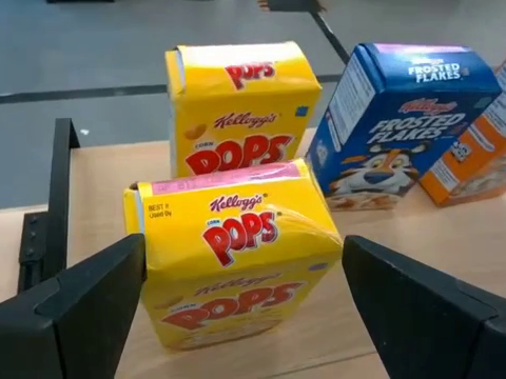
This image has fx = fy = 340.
Q: In the gripper frame, what is the left/right and up/down move toward the blue box located at [415, 90], in centimetres? Return JSON. Positive means right and down.
A: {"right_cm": 9.3, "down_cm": -4.5}
Q: How close are the fingertips to the orange box located at [502, 148], distance-wise, in centimetres? Return JSON.
A: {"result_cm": 22.0}
Q: what sideways move puts the gripper in line with the yellow cereal box located at [237, 225], in centimetres? Return JSON. Positive means right.
A: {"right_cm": -0.3}
Q: How much more forward travel do the fingers need to be level with the blue box located at [415, 90], in centimetres? Return JSON.
A: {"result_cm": 8.9}
Q: fingertips to the yellow cereal box located at [237, 225], forward component along the tool axis only, in centimetres? Return JSON.
A: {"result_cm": 0.7}
